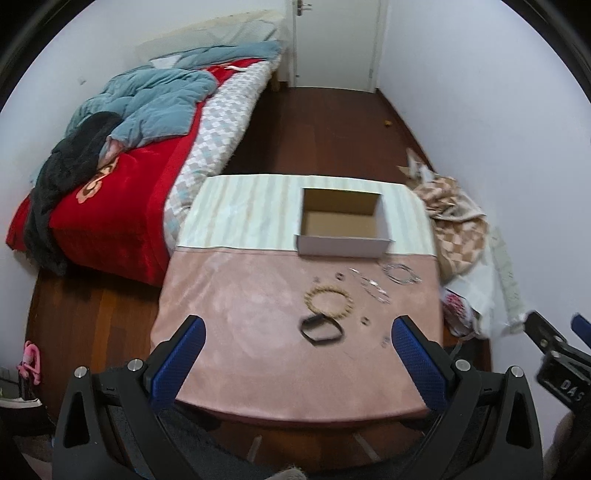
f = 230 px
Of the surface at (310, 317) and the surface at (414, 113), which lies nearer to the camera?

surface at (310, 317)

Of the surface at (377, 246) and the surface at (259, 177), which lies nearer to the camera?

surface at (377, 246)

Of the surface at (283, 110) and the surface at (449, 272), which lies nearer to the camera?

surface at (449, 272)

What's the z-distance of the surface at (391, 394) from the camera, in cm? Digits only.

31.3

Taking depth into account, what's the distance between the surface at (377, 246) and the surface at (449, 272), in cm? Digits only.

50.8

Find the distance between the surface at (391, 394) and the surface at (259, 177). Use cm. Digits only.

57.7

